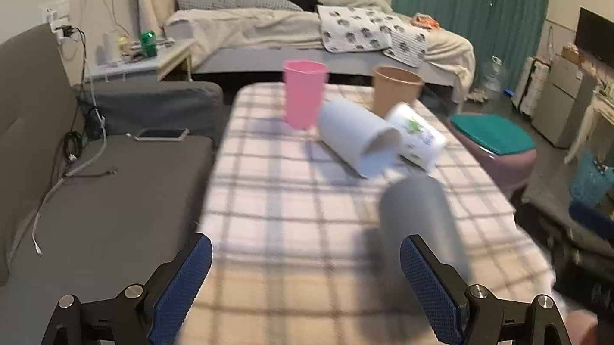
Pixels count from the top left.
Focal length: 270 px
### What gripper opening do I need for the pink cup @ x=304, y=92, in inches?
2 in.

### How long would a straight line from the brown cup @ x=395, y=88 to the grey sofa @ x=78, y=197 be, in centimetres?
74 cm.

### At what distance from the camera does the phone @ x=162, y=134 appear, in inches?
28 in.

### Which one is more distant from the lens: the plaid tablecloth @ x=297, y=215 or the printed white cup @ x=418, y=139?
The printed white cup.

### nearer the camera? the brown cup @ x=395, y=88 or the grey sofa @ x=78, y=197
The brown cup.

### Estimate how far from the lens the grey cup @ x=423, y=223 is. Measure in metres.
0.18 m.

